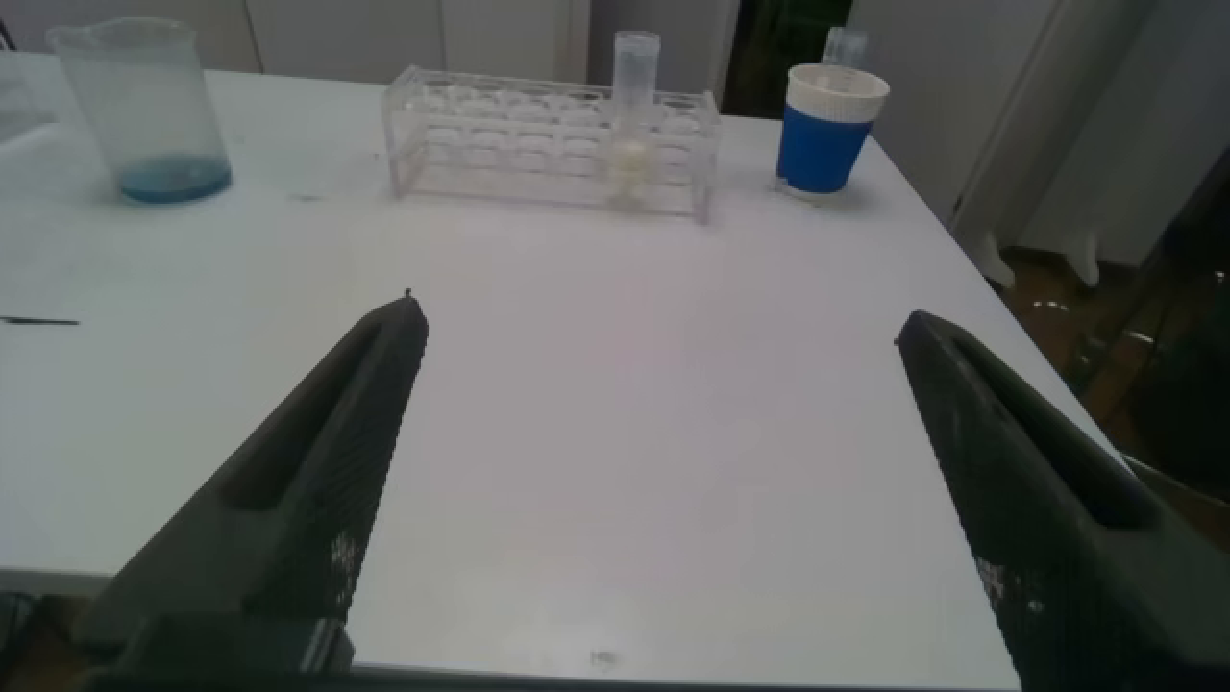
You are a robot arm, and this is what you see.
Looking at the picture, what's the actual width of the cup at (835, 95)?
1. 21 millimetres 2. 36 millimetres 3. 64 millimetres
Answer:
3. 64 millimetres
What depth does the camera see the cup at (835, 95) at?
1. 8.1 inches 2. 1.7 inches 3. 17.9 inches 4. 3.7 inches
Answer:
3. 17.9 inches
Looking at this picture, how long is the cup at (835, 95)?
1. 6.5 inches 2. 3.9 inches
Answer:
2. 3.9 inches
